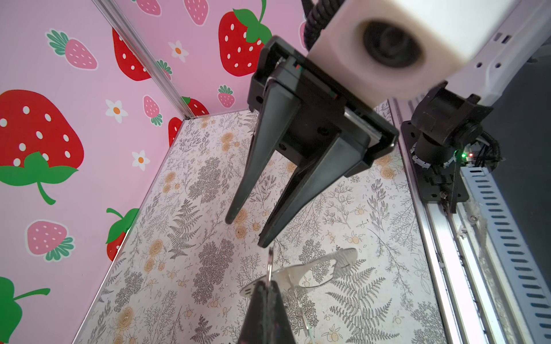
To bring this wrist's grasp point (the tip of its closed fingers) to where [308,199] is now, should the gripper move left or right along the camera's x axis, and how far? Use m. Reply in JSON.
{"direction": "right", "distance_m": 0.025}

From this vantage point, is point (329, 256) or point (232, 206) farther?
point (329, 256)

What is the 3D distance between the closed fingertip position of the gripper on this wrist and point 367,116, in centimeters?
11.3

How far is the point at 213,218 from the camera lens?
0.497 meters

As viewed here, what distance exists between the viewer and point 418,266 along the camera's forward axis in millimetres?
325

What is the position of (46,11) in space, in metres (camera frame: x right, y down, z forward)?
(-0.501, -0.363, 0.438)

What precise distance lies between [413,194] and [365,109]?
35.8cm

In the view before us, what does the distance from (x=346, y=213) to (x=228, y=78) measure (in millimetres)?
567

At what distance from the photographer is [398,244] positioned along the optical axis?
0.348m

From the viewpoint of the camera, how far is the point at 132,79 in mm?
621

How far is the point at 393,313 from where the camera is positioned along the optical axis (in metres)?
0.304

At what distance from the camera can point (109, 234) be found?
1.781ft

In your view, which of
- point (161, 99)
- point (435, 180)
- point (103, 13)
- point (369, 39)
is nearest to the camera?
point (369, 39)

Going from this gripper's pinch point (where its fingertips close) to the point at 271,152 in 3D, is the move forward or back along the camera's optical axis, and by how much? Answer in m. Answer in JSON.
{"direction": "forward", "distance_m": 0.019}

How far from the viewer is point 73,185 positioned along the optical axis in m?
0.474

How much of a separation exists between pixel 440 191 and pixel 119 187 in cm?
79.4

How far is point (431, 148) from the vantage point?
14.10 inches

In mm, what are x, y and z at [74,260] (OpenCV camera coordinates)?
(-471, 182, 468)

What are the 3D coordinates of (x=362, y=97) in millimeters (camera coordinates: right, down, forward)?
(58, -47, 116)

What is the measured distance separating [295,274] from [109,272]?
0.504 m

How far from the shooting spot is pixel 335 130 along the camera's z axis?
0.117m

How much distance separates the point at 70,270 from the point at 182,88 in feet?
2.028

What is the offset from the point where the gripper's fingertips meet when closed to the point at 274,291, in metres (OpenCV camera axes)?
(0.004, -0.006, -0.011)

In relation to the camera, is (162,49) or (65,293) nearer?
(65,293)

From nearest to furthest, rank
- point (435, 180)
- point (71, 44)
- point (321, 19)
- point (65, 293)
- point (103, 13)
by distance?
point (321, 19) → point (435, 180) → point (65, 293) → point (71, 44) → point (103, 13)

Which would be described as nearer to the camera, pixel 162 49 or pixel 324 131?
pixel 324 131

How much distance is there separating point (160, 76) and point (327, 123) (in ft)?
2.559
